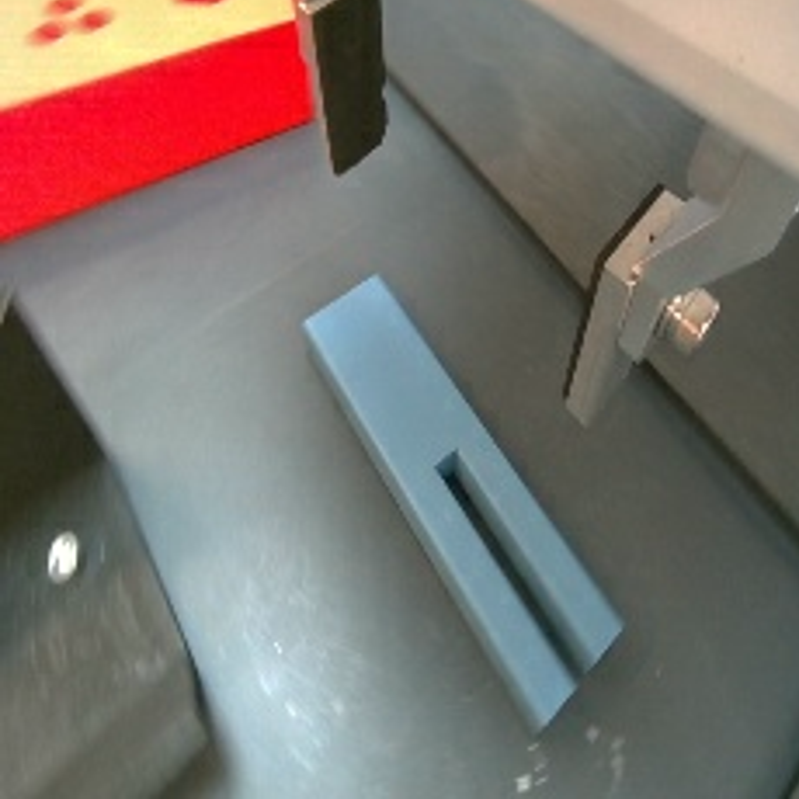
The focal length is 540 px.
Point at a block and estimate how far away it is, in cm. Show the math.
Location: (526, 595)
Edges: (415, 526), (511, 470)
Size in pixels = sqrt((511 - 415)^2 + (526 - 470)^2) = 111 px
Real size: about 4.1 cm
Distance = focal length * real size / size in pixels = 540 * 4.1 / 111 = 19.9 cm
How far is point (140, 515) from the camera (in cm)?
20.7
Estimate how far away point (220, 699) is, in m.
0.180
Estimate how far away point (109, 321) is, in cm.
24.7
